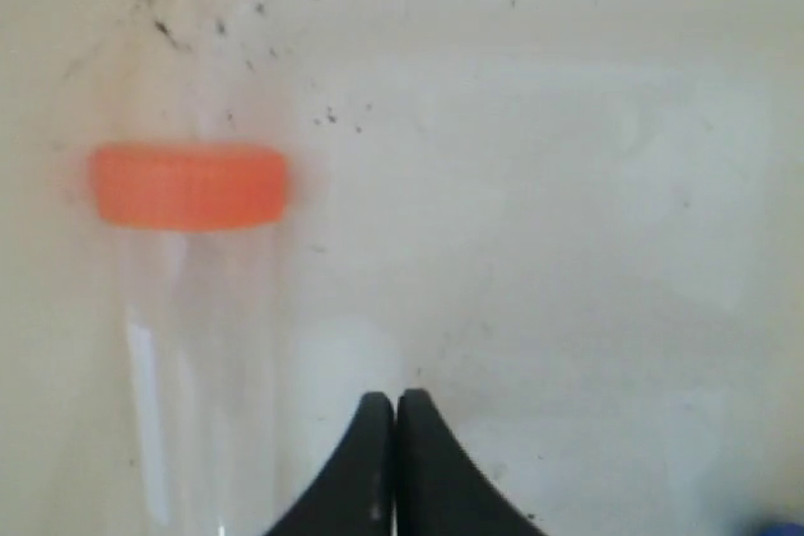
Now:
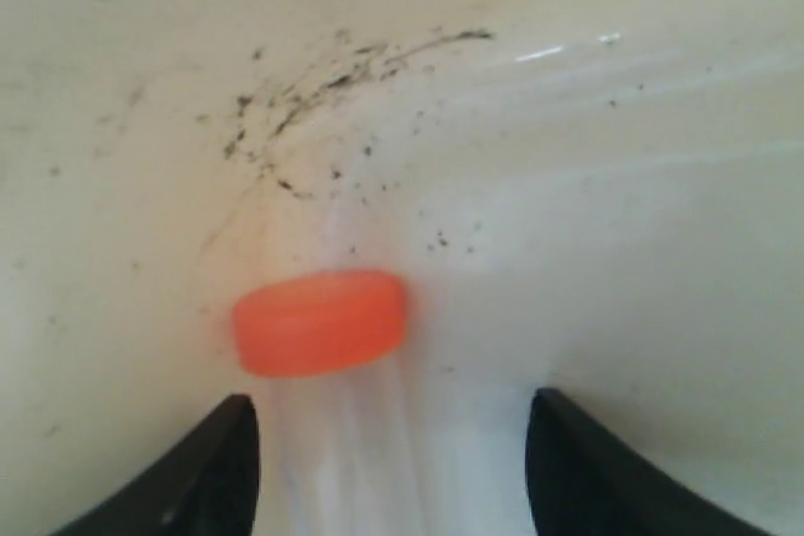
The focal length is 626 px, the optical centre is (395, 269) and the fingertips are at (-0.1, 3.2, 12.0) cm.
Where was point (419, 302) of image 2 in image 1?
[302, 177]
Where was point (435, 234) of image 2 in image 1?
[323, 109]
